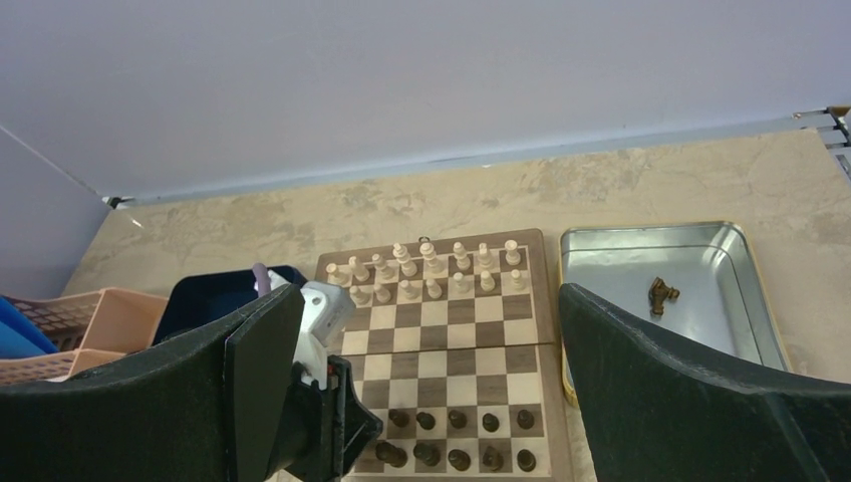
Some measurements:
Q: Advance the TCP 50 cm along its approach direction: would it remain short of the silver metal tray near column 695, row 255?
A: No.
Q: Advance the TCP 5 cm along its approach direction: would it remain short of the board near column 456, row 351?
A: Yes.
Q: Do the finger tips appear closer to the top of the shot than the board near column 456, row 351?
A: Yes.
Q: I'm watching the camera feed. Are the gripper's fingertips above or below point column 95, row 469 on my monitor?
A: The gripper's fingertips appear above point column 95, row 469 in the shot.
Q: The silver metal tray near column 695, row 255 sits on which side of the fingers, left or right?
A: My answer: right.
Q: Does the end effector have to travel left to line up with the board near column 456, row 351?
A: No.
